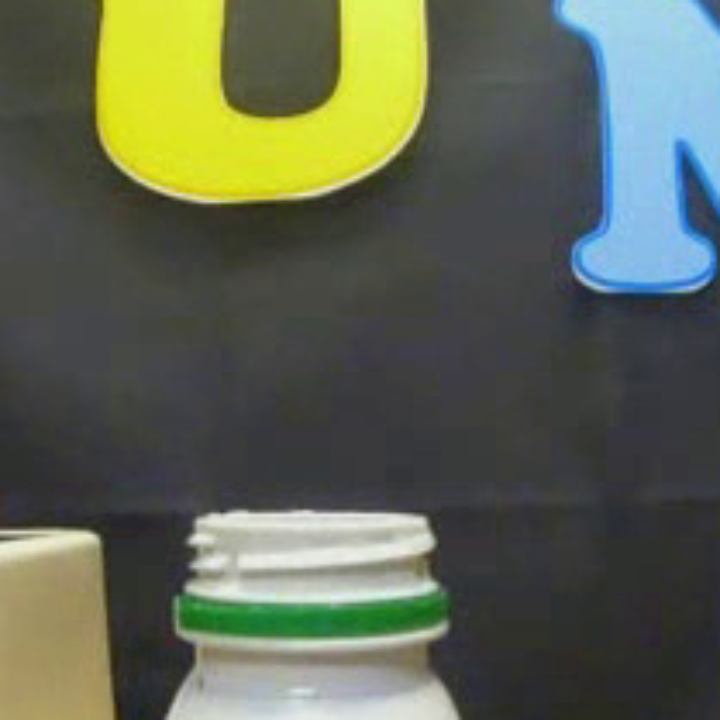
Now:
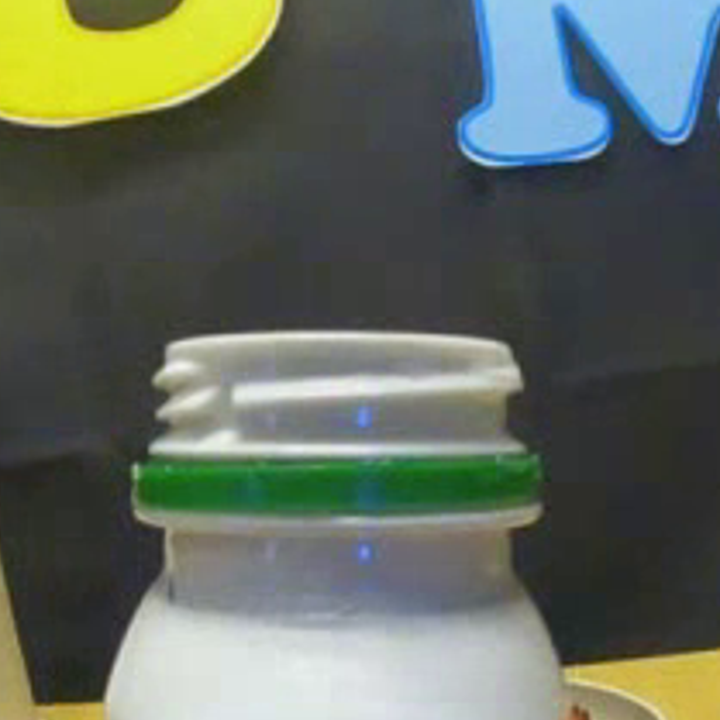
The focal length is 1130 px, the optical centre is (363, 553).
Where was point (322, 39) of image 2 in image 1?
[457, 149]
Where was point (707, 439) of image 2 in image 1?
out of view
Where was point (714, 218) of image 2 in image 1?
out of view
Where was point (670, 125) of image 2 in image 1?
out of view
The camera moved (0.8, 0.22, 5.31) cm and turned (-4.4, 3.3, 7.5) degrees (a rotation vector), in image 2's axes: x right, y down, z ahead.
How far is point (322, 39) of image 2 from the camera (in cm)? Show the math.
Same point in image 1: (457, 149)
Lens distortion: too large to triangulate
Estimated depth ≈ 74.4 cm
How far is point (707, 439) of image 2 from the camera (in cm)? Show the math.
Same point in image 1: out of view, so can't triangulate
Estimated depth ≈ 77.0 cm
